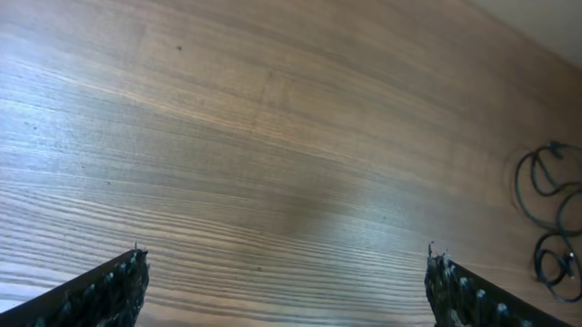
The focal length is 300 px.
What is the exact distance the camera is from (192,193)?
14.66 inches

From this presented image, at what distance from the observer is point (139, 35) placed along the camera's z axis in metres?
0.358

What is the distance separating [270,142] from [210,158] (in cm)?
8.5

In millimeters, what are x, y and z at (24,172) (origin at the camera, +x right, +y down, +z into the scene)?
(-284, 8, 310)

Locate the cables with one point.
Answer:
[518,184]

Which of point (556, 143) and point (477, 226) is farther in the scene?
point (556, 143)

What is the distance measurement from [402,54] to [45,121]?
522 millimetres

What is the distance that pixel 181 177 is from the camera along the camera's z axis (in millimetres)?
369

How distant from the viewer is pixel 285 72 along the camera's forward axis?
0.428 meters

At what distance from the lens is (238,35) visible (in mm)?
404

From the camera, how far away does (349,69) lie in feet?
1.543

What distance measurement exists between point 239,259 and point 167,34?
303 mm

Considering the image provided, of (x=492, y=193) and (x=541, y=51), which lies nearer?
(x=492, y=193)

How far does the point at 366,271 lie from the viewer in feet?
1.527

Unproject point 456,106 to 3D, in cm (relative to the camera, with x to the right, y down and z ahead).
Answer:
(31.5, -11.0, 55.9)

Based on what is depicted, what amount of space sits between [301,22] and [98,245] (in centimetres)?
40.1

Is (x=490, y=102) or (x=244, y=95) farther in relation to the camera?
(x=490, y=102)

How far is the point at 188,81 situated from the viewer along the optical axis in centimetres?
37.7
